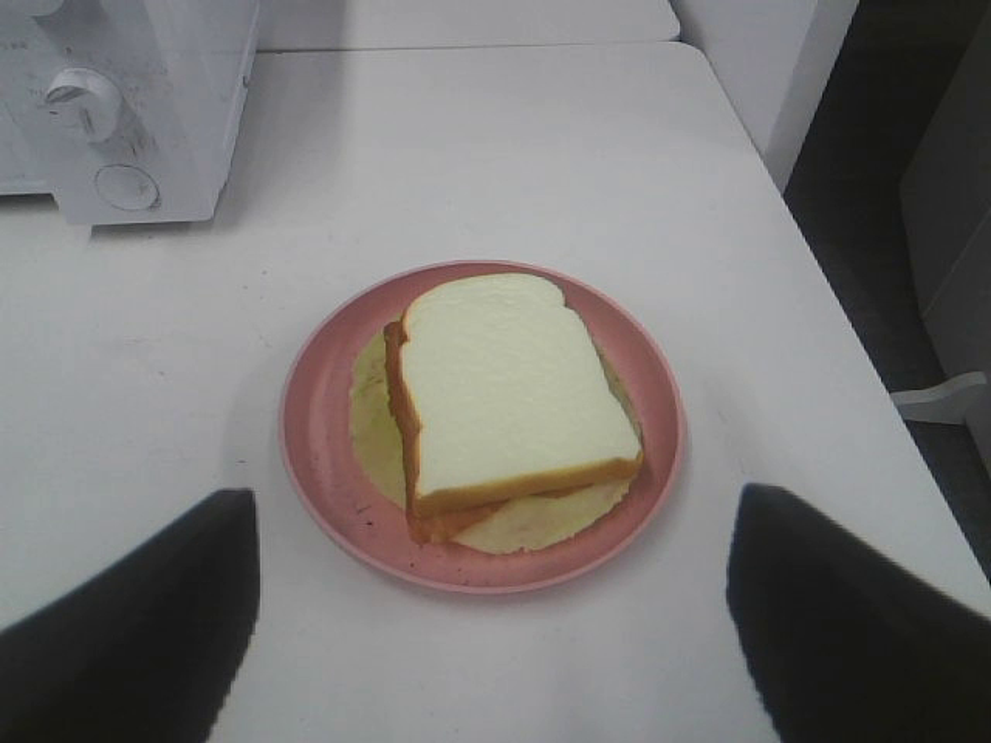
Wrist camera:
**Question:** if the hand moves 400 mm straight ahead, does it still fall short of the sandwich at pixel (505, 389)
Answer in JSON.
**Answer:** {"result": false}

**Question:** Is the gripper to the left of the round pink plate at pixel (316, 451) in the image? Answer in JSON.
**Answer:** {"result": false}

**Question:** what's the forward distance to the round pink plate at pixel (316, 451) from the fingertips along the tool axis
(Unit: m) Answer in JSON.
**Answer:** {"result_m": 0.251}

